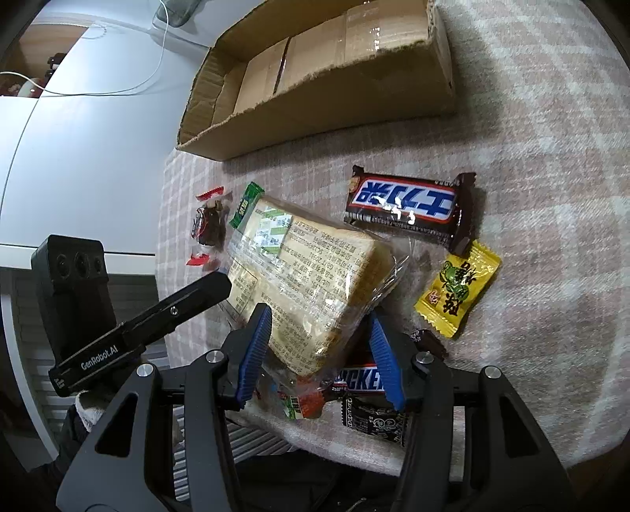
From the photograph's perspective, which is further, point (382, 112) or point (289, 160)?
point (289, 160)

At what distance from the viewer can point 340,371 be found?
0.126 metres

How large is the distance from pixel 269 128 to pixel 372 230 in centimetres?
10.6

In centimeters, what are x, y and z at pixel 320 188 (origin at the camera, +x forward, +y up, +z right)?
(17.0, 4.3, 0.3)

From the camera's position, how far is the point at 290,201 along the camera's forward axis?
0.187 meters

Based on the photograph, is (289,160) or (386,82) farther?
(289,160)

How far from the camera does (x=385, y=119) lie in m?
0.135

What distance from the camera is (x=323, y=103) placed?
0.402ft

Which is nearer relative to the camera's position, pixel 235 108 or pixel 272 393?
pixel 272 393

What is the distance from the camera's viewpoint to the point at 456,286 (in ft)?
0.336

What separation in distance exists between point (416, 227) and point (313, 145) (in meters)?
0.107

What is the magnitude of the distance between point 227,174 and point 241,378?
23.2cm

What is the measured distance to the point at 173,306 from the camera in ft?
0.384

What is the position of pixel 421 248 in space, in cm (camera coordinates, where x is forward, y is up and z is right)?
(12.4, 0.0, 5.7)

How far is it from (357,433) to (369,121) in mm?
215

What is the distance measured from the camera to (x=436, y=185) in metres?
0.105

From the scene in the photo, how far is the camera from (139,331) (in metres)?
0.094
